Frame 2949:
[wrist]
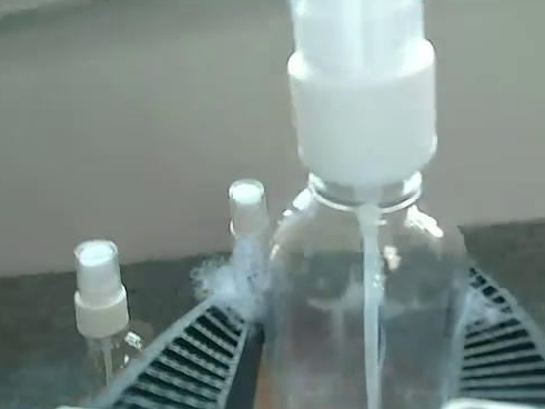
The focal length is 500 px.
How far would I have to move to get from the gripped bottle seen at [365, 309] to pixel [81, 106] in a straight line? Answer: 36 cm
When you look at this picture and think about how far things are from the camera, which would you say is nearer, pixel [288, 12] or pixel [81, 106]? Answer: pixel [288, 12]
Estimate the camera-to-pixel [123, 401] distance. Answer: 8 cm
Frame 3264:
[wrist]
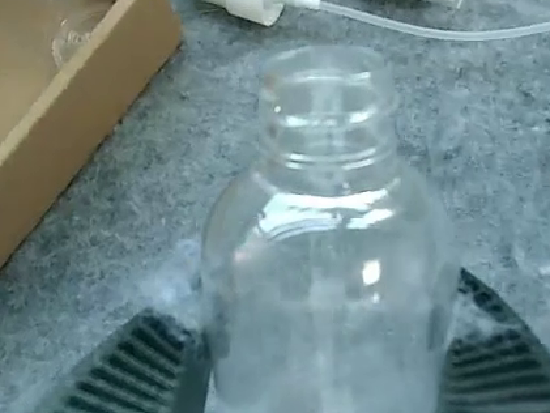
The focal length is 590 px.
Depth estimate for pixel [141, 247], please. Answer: 21 cm
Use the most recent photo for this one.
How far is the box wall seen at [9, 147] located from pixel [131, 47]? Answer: 5 cm
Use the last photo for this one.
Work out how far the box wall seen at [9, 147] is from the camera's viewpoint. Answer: 18 cm
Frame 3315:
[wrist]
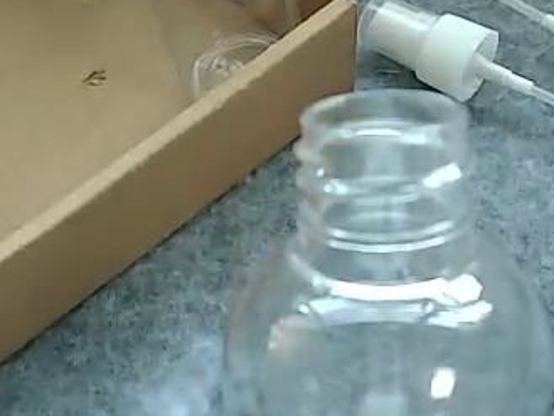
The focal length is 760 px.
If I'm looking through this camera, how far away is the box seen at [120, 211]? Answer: 20 cm
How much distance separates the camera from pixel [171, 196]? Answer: 22 cm
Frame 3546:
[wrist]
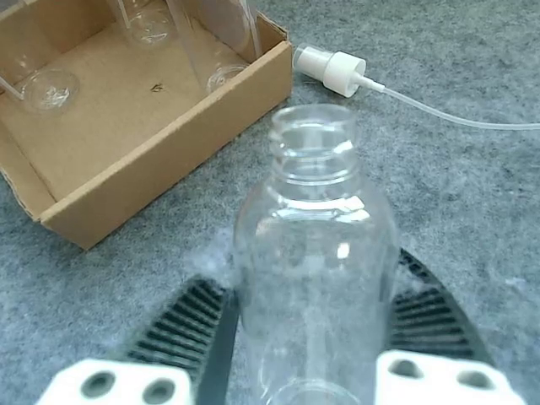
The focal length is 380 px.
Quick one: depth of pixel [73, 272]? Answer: 20 cm
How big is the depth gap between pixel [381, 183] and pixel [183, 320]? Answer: 11 cm
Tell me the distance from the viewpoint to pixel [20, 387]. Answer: 18 cm
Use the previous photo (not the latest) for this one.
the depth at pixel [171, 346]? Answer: 21 cm
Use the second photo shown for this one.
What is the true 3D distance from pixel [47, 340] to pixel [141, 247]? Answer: 5 cm
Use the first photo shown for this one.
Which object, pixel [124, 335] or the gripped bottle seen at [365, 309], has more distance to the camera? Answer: pixel [124, 335]
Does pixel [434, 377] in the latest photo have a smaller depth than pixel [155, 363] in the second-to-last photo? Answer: yes
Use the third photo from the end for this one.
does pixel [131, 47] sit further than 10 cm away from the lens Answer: yes
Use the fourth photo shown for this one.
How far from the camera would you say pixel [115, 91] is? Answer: 25 cm
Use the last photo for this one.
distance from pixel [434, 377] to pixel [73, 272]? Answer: 18 cm
